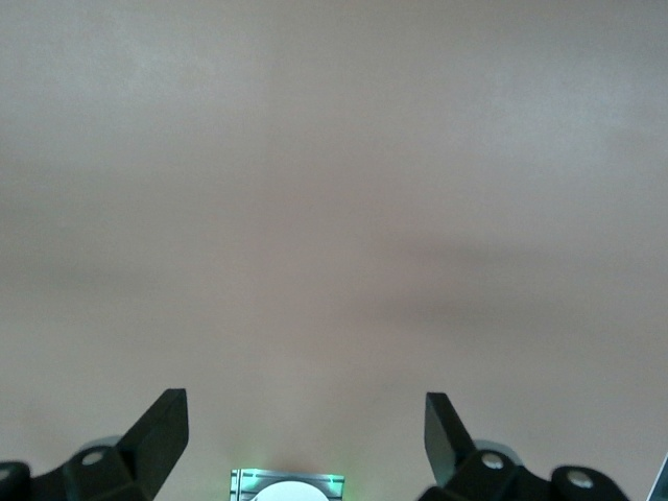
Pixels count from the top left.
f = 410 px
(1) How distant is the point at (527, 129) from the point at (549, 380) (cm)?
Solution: 40.6 centimetres.
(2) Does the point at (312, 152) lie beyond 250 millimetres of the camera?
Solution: Yes.
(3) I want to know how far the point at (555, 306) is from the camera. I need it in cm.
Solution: 62.6 centimetres.
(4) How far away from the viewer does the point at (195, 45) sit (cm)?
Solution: 50.4 centimetres.
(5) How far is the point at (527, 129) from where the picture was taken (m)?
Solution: 0.550 metres.
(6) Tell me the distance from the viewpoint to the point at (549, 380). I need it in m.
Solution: 0.662 metres.
